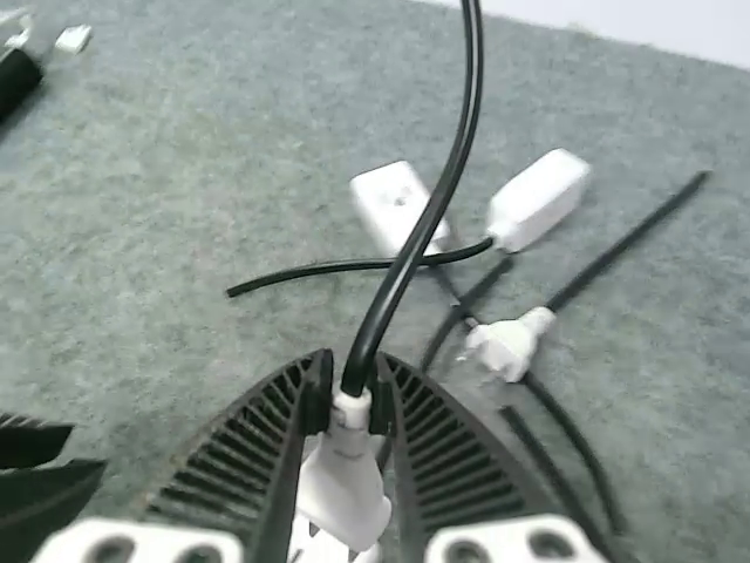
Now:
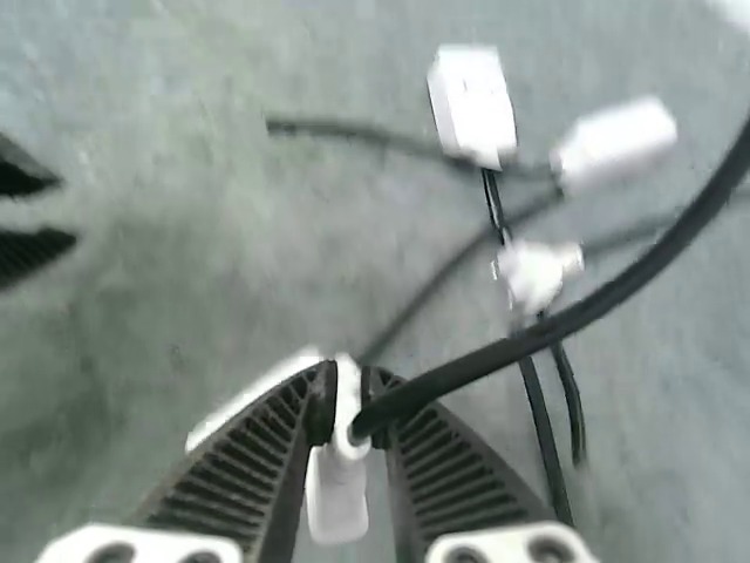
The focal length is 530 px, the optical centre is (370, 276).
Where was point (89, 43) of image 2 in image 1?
[67, 281]
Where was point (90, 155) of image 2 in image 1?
[84, 375]
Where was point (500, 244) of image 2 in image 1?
[467, 323]
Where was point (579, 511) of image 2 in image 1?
out of view
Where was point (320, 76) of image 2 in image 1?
[266, 236]
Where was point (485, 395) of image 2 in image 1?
hidden
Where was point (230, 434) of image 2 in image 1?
on the gripper
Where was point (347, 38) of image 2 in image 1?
[281, 196]
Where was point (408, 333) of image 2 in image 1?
hidden
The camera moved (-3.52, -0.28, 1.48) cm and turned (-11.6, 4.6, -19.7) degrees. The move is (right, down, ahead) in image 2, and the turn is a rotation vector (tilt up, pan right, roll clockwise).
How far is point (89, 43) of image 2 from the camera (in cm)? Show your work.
Match in image 1: (67, 281)
Lens distortion: small
Corrected for the turn = (67, 281) rotated by (11.6, -4.6, 19.7) degrees = (32, 51)
Parallax in x = 32 - 89 = -57 px
Pixels from centre = 32 - 370 = -338 px
Depth = (focal length * move right - pixels from centre * move ahead) / parallax = (530 * (-3.52) - (-338) * 1.48) / (-57) = (-1865.6 - (-500.24)) / (-57) = -1365.36 / (-57) = 24.0 cm
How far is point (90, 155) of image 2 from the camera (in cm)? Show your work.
Match in image 1: (84, 375)
Lens distortion: small
Corrected for the turn = (84, 375) rotated by (11.6, -4.6, 19.7) degrees = (27, 156)
Parallax in x = 27 - 90 = -63 px
Pixels from centre = 27 - 370 = -343 px
Depth = (focal length * move right - pixels from centre * move ahead) / parallax = (530 * (-3.52) - (-343) * 1.48) / (-63) = (-1865.6 - (-507.64)) / (-63) = -1357.96 / (-63) = 21.6 cm
